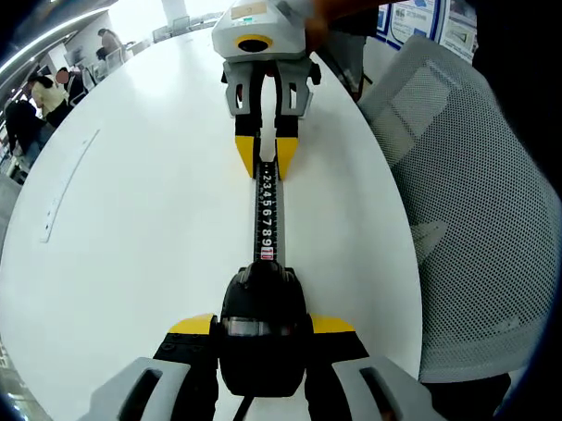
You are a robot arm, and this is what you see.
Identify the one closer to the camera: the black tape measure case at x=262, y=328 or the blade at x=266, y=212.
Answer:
the black tape measure case
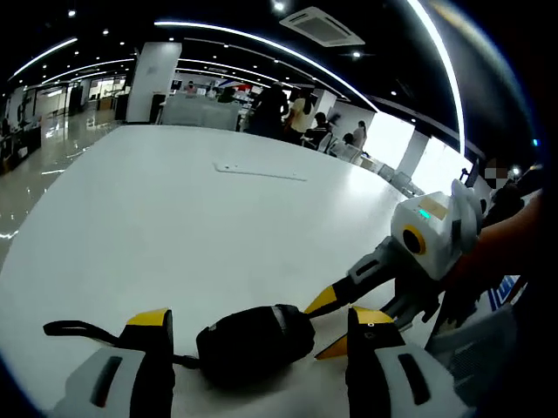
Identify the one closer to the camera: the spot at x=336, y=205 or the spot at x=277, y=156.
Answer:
the spot at x=336, y=205
